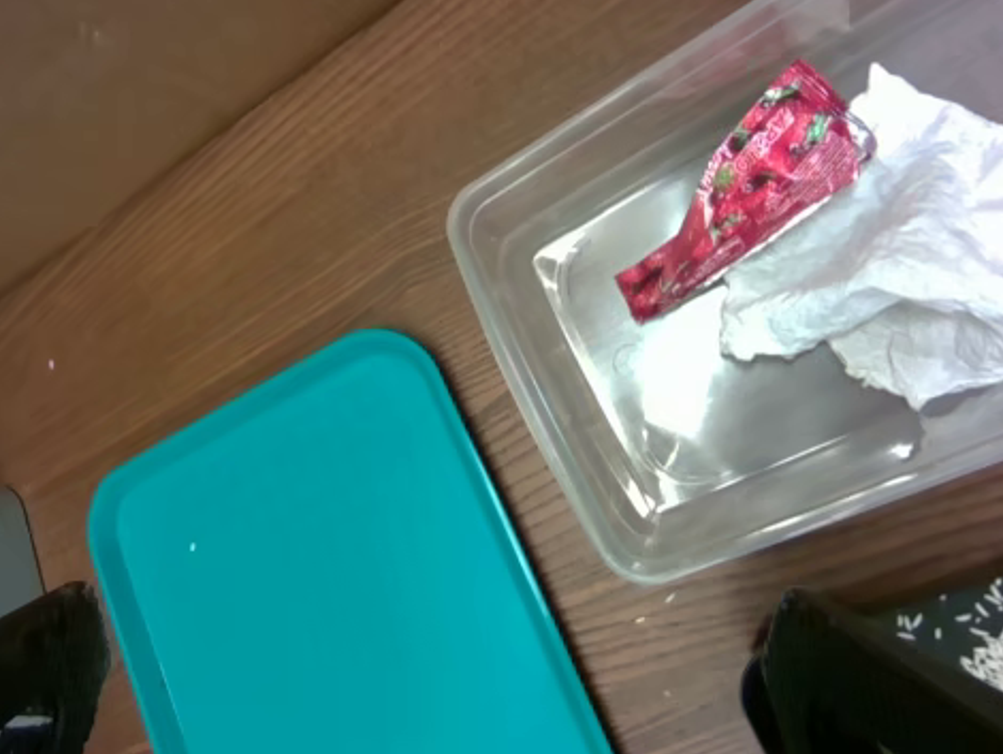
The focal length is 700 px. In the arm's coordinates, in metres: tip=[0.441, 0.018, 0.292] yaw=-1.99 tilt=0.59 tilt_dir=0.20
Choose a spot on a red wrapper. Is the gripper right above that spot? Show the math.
Red wrapper: pixel (788, 159)
Going straight down, the gripper lands at: (639, 457)
Error right in the picture ≈ 0.072 m
Error up in the picture ≈ 0.141 m
Picture right, in the arm's axes = (cos(yaw), sin(yaw)) = (cos(-1.99), sin(-1.99)) = (-0.407, -0.913)
Picture up, in the arm's axes = (-sin(yaw), cos(yaw)) = (0.913, -0.407)
Move = error right * picture right + error up * picture up = 0.072 * (-0.407, -0.913) + 0.141 * (0.913, -0.407) = (0.099, -0.123) m
Target = tip + move = (0.441, 0.018) + (0.099, -0.123) = (0.540, -0.105) m
Length of the move = sqrt(0.099^2 + (-0.123)^2) = 0.158 m
Lined up (within 0.02 m)? 0.158 >= 0.02, so no
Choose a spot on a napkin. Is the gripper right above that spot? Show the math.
Napkin: pixel (948, 272)
Going straight down, the gripper lands at: (639, 457)
Error right in the picture ≈ 0.124 m
Error up in the picture ≈ 0.080 m
Picture right, in the arm's axes = (cos(yaw), sin(yaw)) = (cos(-1.99), sin(-1.99)) = (-0.407, -0.913)
Picture up, in the arm's axes = (-sin(yaw), cos(yaw)) = (0.913, -0.407)
Move = error right * picture right + error up * picture up = 0.124 * (-0.407, -0.913) + 0.080 * (0.913, -0.407) = (0.023, -0.146) m
Target = tip + move = (0.441, 0.018) + (0.023, -0.146) = (0.464, -0.128) m
Length of the move = sqrt(0.023^2 + (-0.146)^2) = 0.148 m
Lined up (within 0.02 m)? 0.148 >= 0.02, so no
